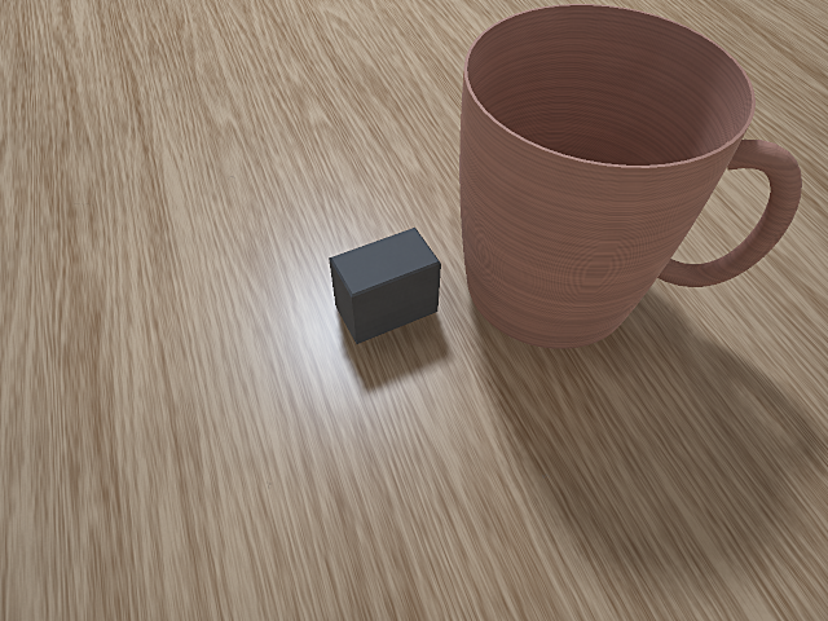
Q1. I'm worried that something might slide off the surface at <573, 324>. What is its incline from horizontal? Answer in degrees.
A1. approx. 82 degrees

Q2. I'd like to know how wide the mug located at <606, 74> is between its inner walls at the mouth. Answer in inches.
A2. approx. 3.7in

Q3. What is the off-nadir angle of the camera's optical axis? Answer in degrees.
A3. approx. 38 degrees

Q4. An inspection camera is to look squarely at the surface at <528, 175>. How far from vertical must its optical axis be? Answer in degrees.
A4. approx. 89 degrees

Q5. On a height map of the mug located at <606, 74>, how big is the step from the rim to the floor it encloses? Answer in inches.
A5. approx. 4.0in

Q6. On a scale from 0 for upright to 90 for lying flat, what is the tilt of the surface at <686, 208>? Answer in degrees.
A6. approx. 2 degrees

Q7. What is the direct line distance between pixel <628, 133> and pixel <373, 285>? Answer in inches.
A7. approx. 5.2in

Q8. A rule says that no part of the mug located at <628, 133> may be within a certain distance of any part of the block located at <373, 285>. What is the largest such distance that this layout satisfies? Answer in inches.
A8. approx. 0.5in

